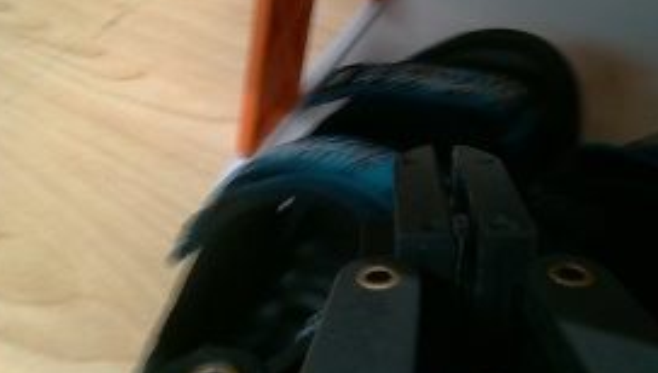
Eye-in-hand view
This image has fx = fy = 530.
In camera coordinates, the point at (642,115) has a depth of 8.1 inches.
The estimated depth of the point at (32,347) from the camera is 8.7 inches.
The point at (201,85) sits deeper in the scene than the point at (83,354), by 2.3 inches.
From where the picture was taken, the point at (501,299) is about 2.9 inches away.
